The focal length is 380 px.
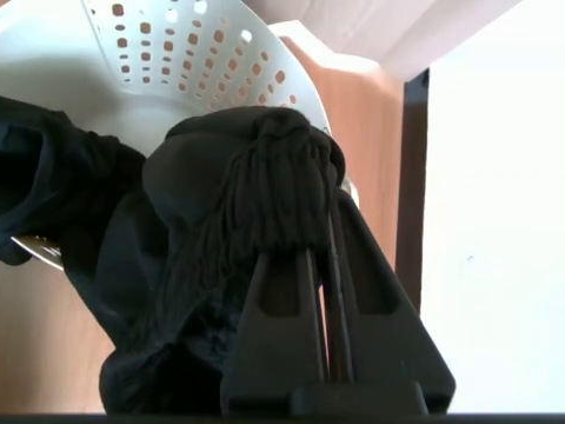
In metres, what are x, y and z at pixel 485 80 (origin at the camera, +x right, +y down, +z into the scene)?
(0.366, -0.237, 0.683)

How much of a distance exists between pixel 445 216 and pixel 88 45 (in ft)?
2.131

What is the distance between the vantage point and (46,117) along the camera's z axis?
37.0 centimetres

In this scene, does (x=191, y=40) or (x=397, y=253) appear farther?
(x=397, y=253)

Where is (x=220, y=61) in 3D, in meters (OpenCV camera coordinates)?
(-0.089, -0.216, 0.550)

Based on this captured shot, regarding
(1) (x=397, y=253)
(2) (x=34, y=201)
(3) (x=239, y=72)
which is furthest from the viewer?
(1) (x=397, y=253)

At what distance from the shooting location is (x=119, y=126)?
0.642 m

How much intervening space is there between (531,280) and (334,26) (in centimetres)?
59.4

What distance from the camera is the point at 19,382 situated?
1.963 feet

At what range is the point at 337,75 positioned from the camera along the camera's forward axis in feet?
2.707

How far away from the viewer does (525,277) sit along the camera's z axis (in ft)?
1.804

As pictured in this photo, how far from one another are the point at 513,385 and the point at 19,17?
782 mm

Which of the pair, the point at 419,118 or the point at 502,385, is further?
the point at 419,118

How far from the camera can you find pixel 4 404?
23.14 inches

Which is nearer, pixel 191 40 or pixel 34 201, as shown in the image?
pixel 34 201

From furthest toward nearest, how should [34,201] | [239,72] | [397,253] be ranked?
[397,253]
[239,72]
[34,201]

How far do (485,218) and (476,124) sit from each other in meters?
0.179

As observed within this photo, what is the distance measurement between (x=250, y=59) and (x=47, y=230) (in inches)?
12.51

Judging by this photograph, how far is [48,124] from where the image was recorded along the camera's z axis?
0.365 m

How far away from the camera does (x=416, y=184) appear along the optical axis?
79.2 centimetres

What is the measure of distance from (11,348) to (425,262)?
0.732 meters

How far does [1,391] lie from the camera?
590 millimetres

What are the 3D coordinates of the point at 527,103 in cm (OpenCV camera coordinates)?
(38.6, -17.1, 59.4)
